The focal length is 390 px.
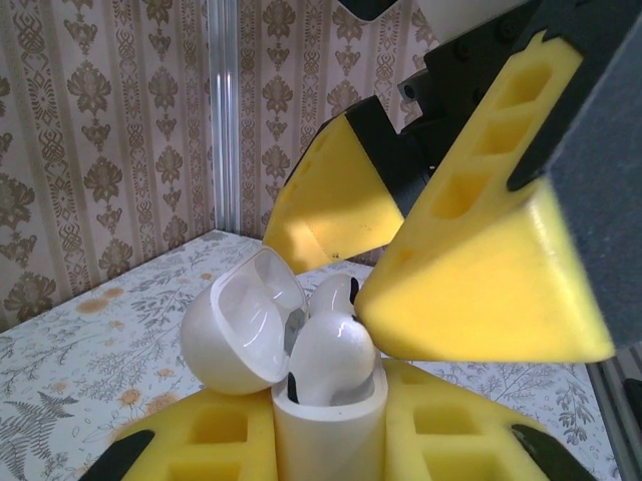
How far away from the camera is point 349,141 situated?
152 mm

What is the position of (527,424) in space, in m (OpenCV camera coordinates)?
(0.032, 0.029, 0.062)

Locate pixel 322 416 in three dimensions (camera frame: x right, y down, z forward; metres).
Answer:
(0.000, 0.028, 0.062)

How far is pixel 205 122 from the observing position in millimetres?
795

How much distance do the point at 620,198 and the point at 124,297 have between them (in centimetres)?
64.5

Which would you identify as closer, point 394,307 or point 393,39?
point 394,307

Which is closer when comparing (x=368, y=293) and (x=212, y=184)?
(x=368, y=293)

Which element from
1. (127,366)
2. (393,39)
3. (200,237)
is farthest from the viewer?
(200,237)

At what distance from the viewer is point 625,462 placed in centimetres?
38.0

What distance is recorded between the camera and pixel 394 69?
0.674 metres

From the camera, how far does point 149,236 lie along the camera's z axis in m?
0.723

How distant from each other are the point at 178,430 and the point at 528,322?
0.190ft

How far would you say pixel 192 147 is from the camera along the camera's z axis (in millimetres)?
776

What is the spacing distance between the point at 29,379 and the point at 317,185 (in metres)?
0.461

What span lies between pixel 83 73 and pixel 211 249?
1.185ft

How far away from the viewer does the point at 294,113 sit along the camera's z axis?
30.38 inches

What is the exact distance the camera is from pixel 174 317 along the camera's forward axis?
1.819 feet

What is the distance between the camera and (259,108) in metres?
0.798

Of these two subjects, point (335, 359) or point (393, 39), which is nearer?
point (335, 359)

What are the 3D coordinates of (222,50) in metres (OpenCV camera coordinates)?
(-0.201, -0.375, 0.764)

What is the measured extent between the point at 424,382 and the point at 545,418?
1.469 ft

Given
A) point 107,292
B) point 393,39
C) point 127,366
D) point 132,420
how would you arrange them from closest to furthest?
1. point 132,420
2. point 127,366
3. point 107,292
4. point 393,39
